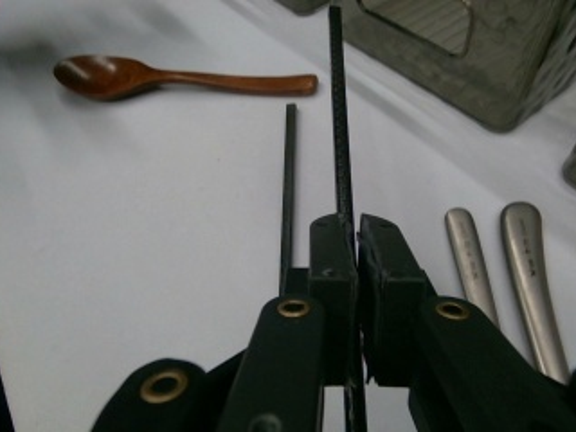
<question>What's the depth of point column 409, row 67 in this frame (millimetres)? No need to be exact.</question>
<answer>232 mm</answer>
<question>Guess how far point column 229, row 326 is from the lens. (in millimetres) No need to be exact.</question>
<answer>172 mm</answer>
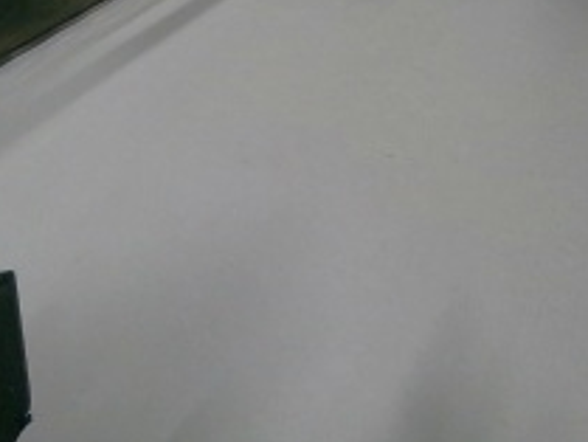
<question>What's the depth of point column 15, row 133 in this frame (millimetres)? No need to be exact.</question>
<answer>184 mm</answer>
<question>Guess how far point column 569, row 403 is from the lens. (in millimetres) No need to be exact.</question>
<answer>149 mm</answer>
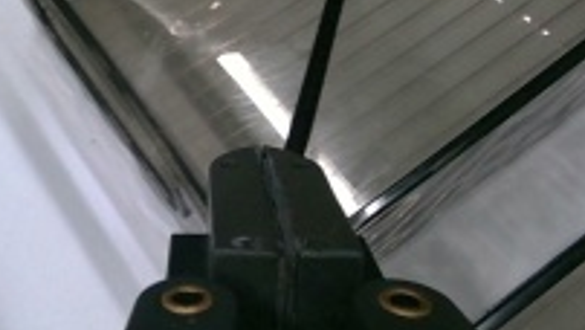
<question>What's the depth of point column 554, row 149 in this frame (millimetres)? No need to be exact.</question>
<answer>214 mm</answer>
<question>Guess how far point column 548, row 151 is from the lens. (in millimetres) No need to be exact.</question>
<answer>213 mm</answer>
